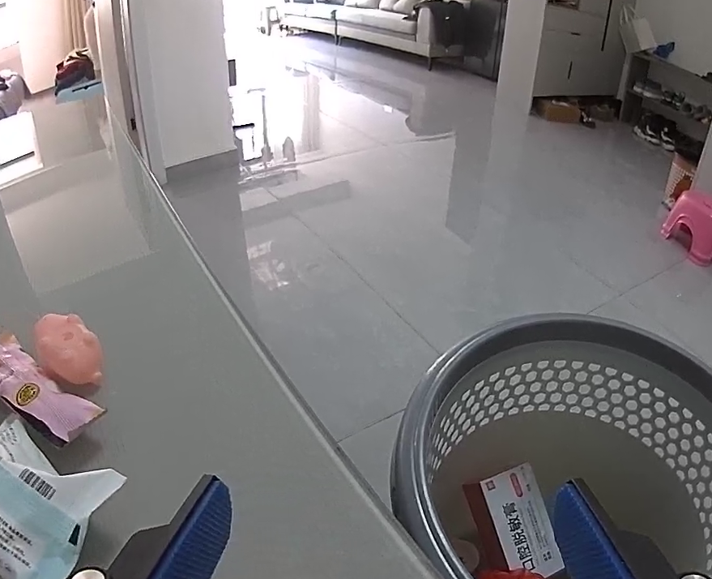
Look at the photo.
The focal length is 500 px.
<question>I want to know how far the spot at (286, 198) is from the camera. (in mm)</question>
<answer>2109 millimeters</answer>
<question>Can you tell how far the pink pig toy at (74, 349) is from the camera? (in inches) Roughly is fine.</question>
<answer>10 inches</answer>
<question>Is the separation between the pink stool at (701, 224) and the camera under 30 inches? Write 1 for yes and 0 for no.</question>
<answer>0</answer>
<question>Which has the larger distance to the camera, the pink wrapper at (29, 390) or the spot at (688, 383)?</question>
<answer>The spot at (688, 383)</answer>
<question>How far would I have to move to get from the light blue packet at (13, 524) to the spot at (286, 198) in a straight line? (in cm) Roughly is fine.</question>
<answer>203 centimeters</answer>
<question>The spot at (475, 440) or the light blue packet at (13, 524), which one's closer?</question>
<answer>The light blue packet at (13, 524)</answer>
